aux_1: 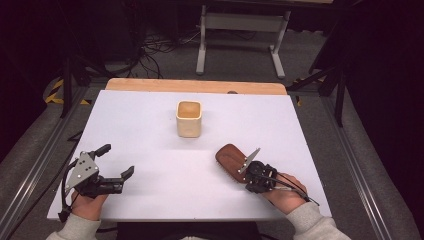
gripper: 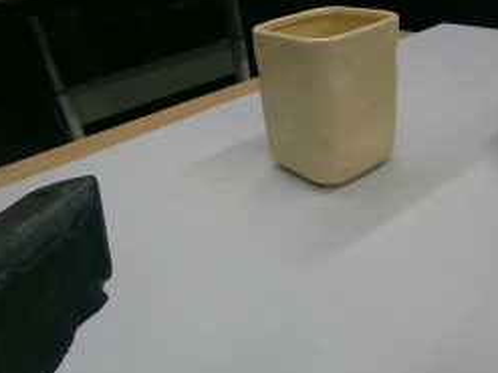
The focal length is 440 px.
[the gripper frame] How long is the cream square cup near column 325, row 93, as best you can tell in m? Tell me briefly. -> Roughly 0.140 metres.
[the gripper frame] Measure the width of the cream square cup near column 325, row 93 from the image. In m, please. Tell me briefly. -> Looks like 0.098 metres.
